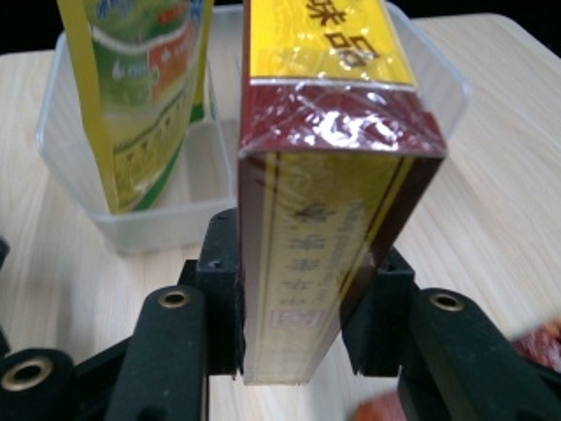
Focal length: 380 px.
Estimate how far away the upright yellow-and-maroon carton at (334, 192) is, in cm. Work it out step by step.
Physical size ≈ 2.4 cm
Endpoints: (239, 192), (423, 192)
Size in pixels = 423 − 239 = 184 px
Depth = focal length × physical size ÷ size in pixels = 380 × 2.4 ÷ 184 = 5.0 cm
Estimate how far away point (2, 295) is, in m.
0.236
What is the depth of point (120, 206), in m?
0.217
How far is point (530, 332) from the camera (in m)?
0.215
